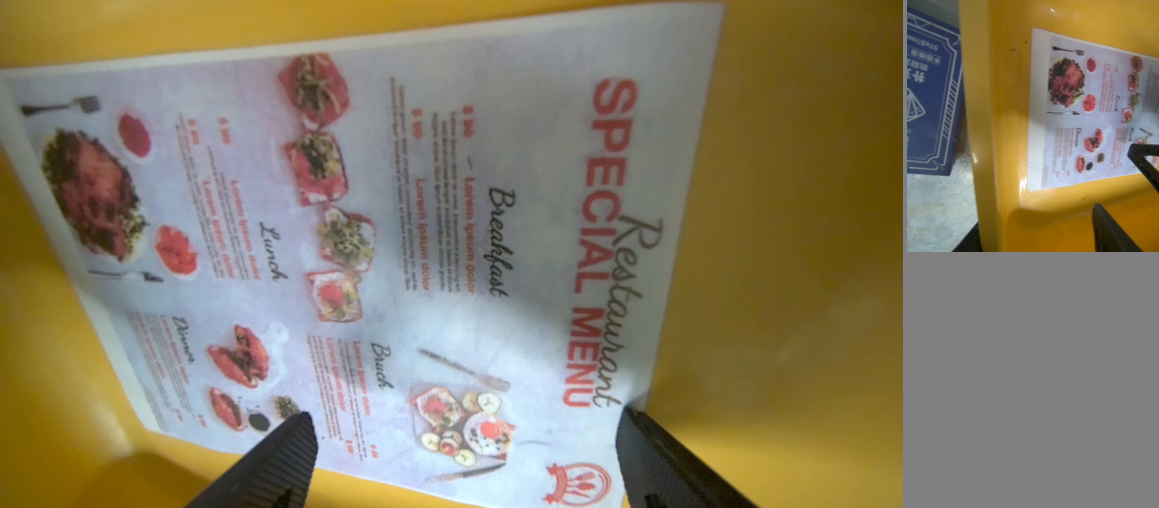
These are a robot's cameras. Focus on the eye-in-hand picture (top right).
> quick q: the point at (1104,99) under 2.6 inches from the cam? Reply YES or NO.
NO
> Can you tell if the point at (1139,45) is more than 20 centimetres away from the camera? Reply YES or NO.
NO
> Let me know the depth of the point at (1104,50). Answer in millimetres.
130 millimetres
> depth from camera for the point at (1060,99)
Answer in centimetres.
13.0 centimetres
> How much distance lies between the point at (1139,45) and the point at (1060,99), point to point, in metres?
0.102 metres
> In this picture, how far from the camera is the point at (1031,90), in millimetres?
123 millimetres
